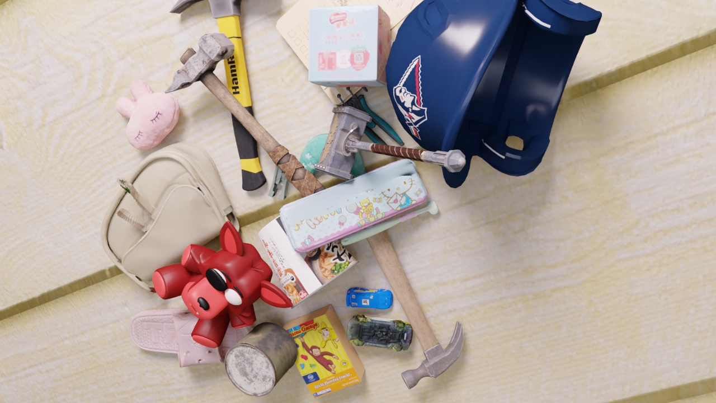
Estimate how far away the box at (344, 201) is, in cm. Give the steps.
Endpoints: (285, 232), (421, 179)
True span ≈ 20.9 cm
Span in pixels = √((421 − 285)² + (232 − 179)²) = 146 px
Focal length ≈ 510 px
Depth = focal length × true span ÷ span in pixels = 510 × 20.9 ÷ 146 = 73.0 cm
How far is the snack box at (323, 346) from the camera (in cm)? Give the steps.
Endpoints: (304, 315), (341, 388)
True span ≈ 13.6 cm
Span in pixels = √((341 − 304)² + (388 − 315)²) = 82 px
Depth = focal length × true span ÷ span in pixels = 510 × 13.6 ÷ 82 = 84.6 cm
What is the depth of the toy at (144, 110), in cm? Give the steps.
Endpoints: (170, 94), (131, 144)
True span ≈ 10.2 cm
Span in pixels = √((170 − 131)² + (144 − 94)²) = 63 px
Depth = focal length × true span ÷ span in pixels = 510 × 10.2 ÷ 63 = 82.6 cm
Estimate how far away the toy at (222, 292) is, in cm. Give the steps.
Endpoints: (161, 298), (248, 243)
True span ≈ 15.6 cm
Span in pixels = √((248 − 161)² + (298 − 243)²) = 103 px
Depth = focal length × true span ÷ span in pixels = 510 × 15.6 ÷ 103 = 77.2 cm
